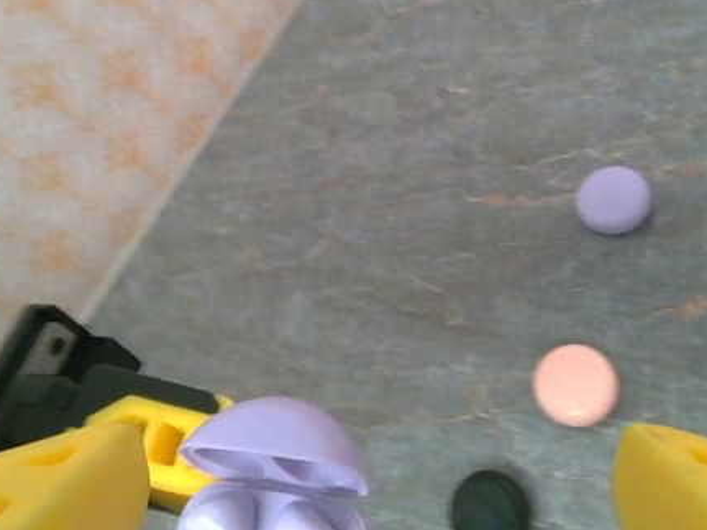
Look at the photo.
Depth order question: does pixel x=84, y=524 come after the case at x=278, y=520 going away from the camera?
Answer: No
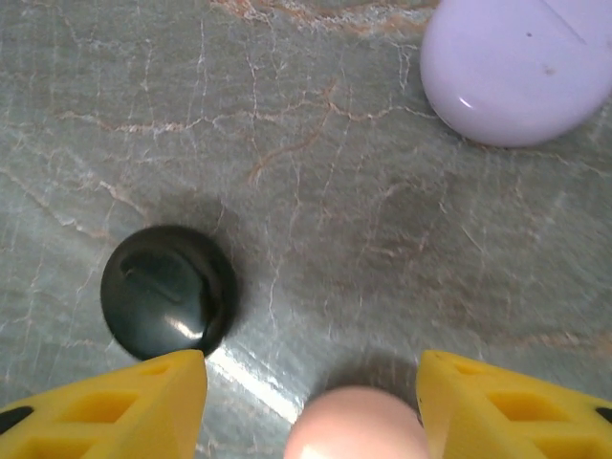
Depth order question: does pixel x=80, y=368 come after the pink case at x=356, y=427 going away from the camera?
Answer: Yes
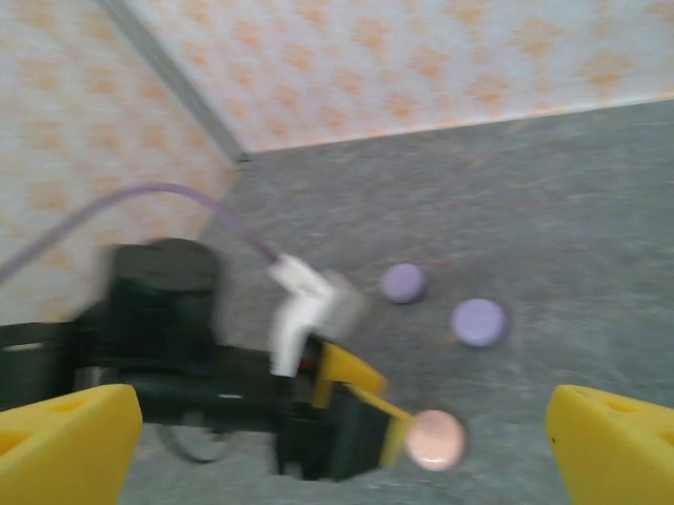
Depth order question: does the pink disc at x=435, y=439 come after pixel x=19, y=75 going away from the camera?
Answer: No
